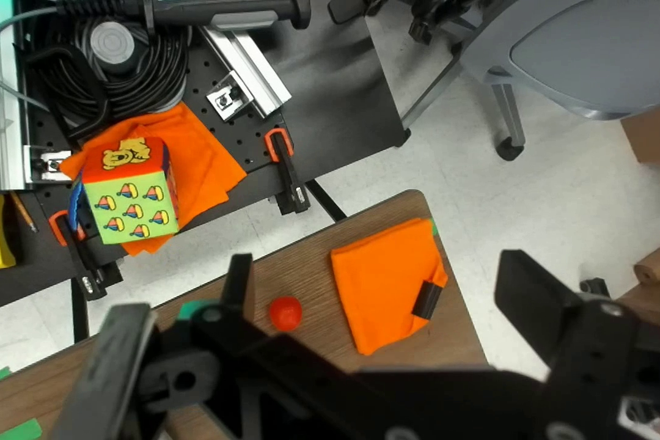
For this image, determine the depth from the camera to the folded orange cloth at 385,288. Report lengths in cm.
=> 61.4cm
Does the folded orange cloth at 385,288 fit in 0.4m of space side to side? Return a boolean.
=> true
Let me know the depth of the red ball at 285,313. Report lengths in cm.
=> 57.4cm
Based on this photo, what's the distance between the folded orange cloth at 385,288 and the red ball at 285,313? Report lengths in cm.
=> 14.5cm
